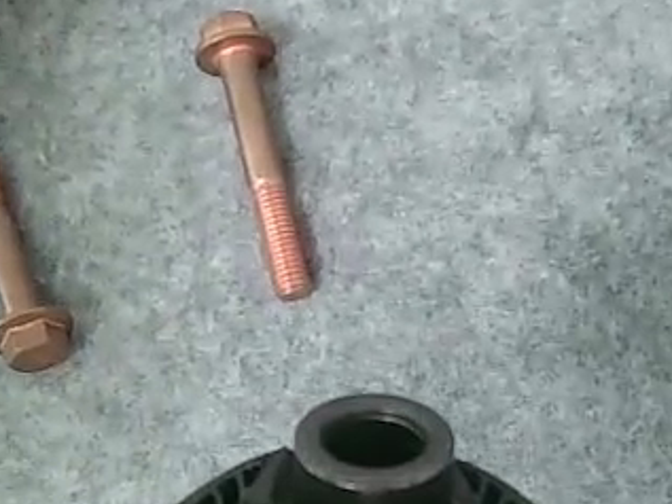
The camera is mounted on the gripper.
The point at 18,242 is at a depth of 10.2 in.
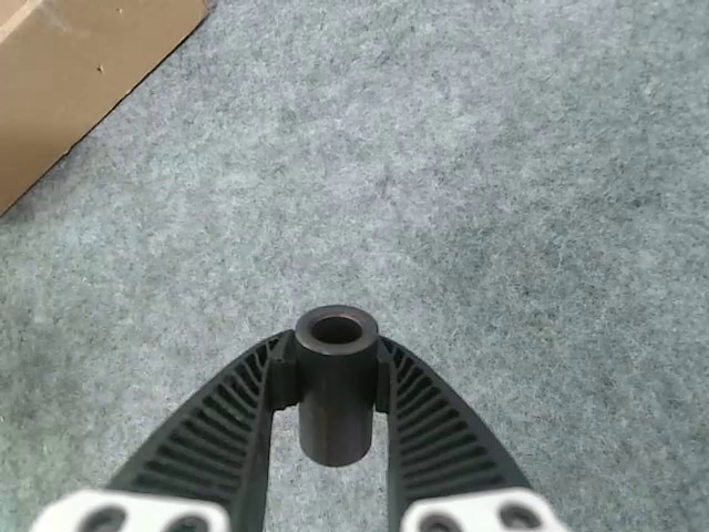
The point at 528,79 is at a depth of 9.0 in.
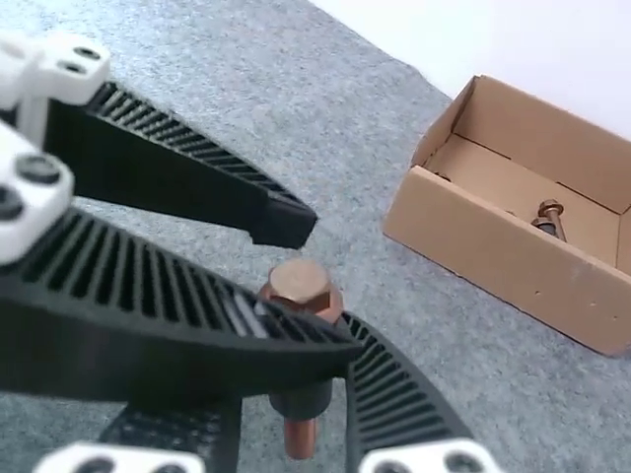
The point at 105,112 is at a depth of 3.9 in.
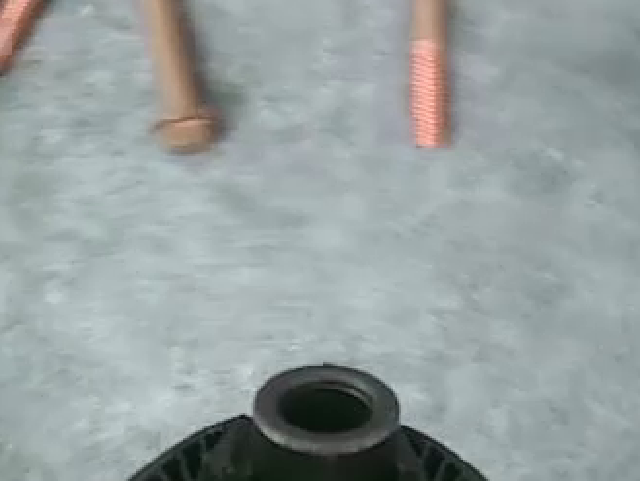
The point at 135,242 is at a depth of 10.6 in.
